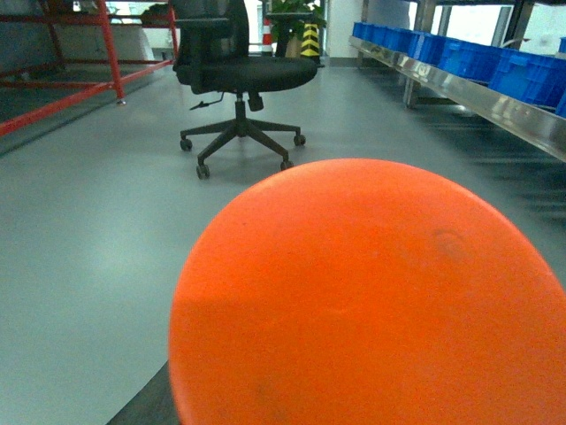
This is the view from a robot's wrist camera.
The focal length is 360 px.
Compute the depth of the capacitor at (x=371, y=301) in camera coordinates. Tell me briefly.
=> Looks like 0.073 m.
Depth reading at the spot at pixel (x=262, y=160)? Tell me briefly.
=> Around 1.747 m.
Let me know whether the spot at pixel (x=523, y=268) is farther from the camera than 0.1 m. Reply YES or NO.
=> NO.
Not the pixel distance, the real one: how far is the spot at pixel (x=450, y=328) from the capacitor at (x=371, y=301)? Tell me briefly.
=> It's about 0.016 m.
